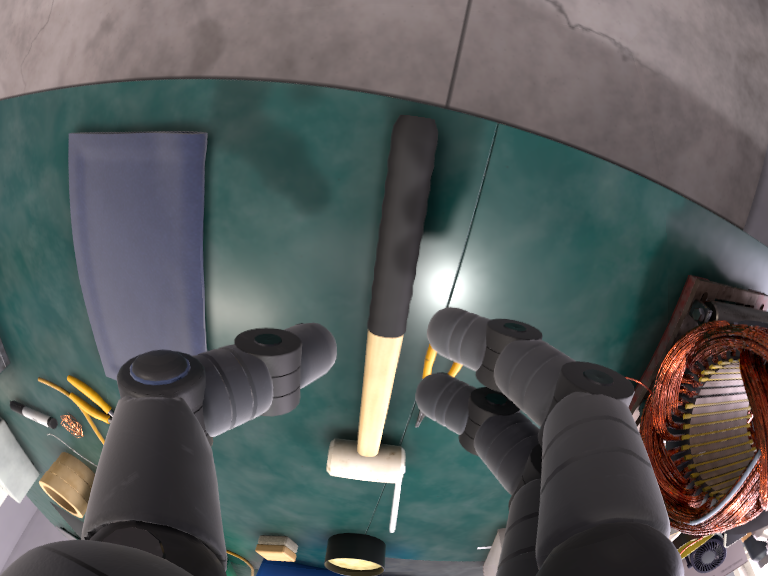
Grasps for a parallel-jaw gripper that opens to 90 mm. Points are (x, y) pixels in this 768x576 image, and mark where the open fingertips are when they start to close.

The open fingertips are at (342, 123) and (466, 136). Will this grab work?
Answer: No

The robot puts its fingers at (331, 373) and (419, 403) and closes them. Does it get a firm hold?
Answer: Yes

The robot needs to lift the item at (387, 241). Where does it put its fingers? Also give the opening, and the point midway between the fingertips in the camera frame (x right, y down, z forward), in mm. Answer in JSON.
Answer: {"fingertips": [[352, 330], [420, 334]], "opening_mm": 46, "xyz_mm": [2, 30, 243]}

